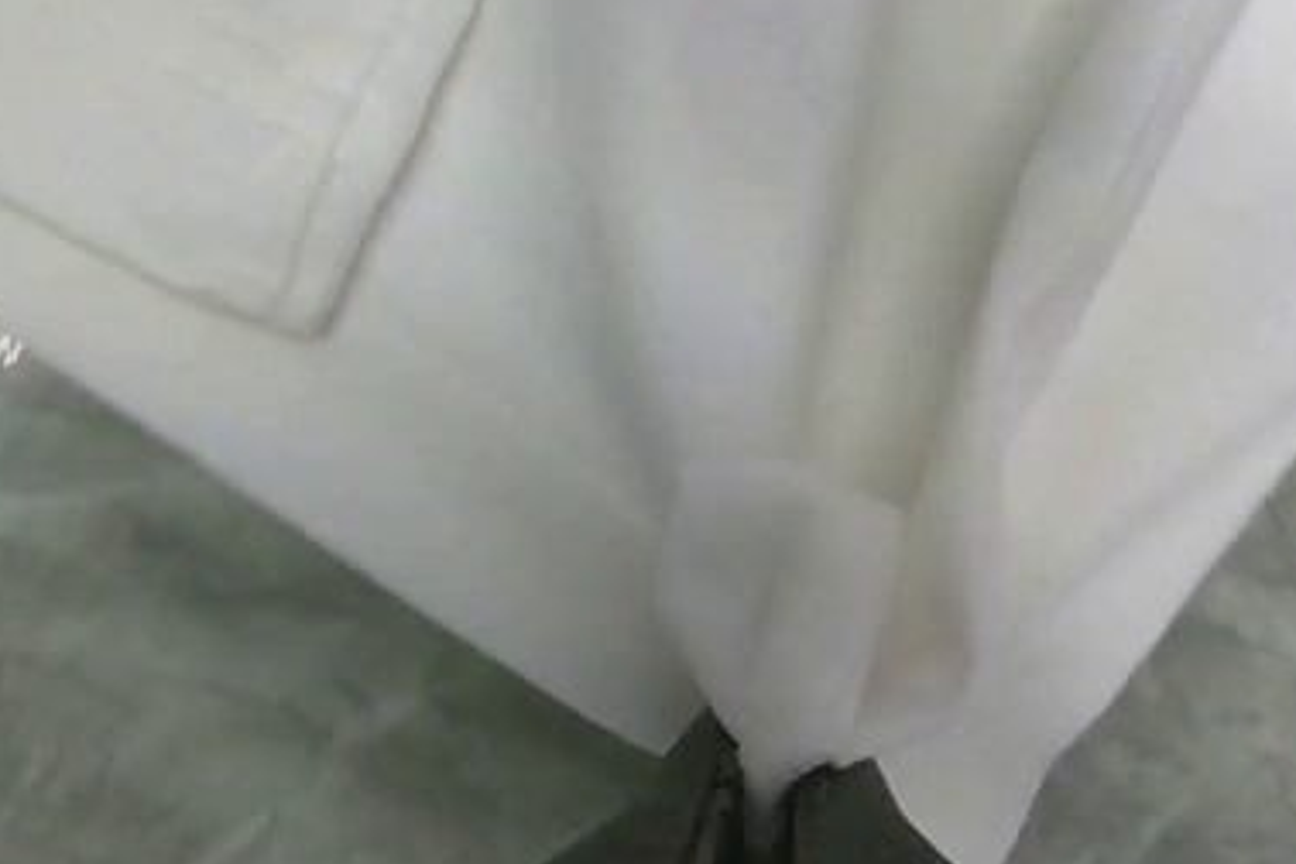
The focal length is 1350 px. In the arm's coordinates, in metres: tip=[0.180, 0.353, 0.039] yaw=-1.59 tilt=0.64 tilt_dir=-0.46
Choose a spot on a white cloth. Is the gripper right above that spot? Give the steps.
White cloth: pixel (780, 224)
Spot straight below the gripper: (719, 640)
Offset right in the image: about 0.007 m
Offset up in the image: about 0.053 m
Image right, in the arm's axes = (cos(yaw), sin(yaw)) = (cos(-1.59), sin(-1.59)) = (-0.019, -1.000)
Image up, in the arm's axes = (-sin(yaw), cos(yaw)) = (1.000, -0.019)
Move = offset right * image right + offset up * image up = 0.007 * (-0.019, -1.000) + 0.053 * (1.000, -0.019) = (0.053, -0.008) m
New position = tip + move = (0.180, 0.353) + (0.053, -0.008) = (0.233, 0.345) m
Distance to move = sqrt(0.053^2 + (-0.008)^2) = 0.054 m
Lined up (within 0.02 m)? 0.054 >= 0.02, so no
